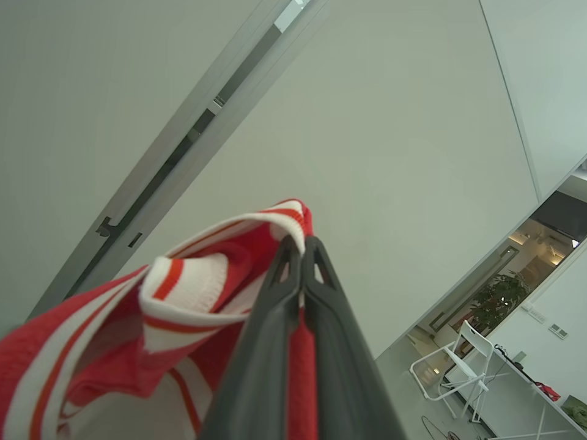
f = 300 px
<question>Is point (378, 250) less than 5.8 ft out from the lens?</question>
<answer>yes</answer>
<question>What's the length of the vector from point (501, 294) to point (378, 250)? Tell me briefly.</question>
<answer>Looks like 12.5 ft.</answer>
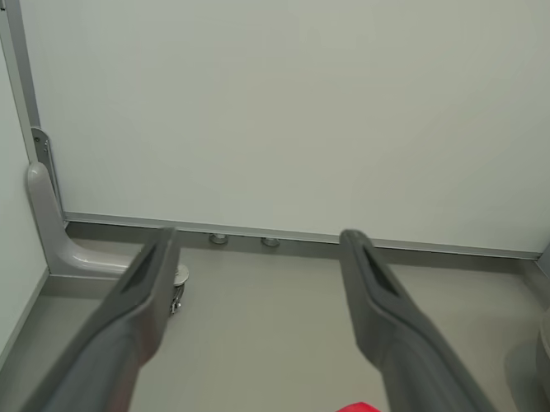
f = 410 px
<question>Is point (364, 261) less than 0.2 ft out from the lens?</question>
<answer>no</answer>
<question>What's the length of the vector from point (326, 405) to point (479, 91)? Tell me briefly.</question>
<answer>Looks like 1.7 ft.</answer>
